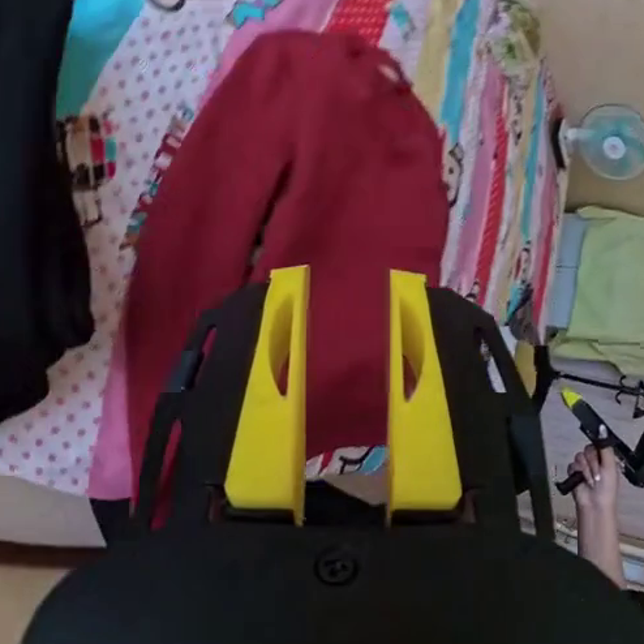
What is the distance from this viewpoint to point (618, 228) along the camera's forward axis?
1829 mm

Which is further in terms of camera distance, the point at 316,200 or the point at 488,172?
the point at 488,172

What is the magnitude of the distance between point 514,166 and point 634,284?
159.6 centimetres

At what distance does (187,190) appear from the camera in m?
0.357

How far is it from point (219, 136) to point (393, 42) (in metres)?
0.396

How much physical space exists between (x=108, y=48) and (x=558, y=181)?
1705 millimetres

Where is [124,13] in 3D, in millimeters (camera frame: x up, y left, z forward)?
(299, 211, 255)

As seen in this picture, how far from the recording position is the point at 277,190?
0.424m

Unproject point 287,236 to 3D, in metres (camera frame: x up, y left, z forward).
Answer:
(0.103, 0.043, 0.436)

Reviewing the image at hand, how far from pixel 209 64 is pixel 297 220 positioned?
21.5 centimetres

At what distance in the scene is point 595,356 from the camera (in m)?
2.014

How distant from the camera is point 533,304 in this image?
48.35 inches

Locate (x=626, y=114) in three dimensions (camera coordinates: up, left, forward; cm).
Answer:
(79.2, -119.6, 96.6)

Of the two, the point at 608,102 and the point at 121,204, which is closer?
the point at 121,204

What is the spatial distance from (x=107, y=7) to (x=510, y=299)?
1.187 meters

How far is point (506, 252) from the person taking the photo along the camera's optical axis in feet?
3.243

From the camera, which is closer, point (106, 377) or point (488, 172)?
point (106, 377)

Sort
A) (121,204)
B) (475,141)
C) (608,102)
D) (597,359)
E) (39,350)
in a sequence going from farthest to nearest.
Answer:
(597,359) > (608,102) > (475,141) > (121,204) > (39,350)

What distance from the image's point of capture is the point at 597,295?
6.282 feet

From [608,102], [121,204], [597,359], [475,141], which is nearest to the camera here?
[121,204]

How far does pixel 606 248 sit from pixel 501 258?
1623 mm

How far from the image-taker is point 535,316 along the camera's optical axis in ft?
4.078

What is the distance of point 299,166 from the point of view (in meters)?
0.424
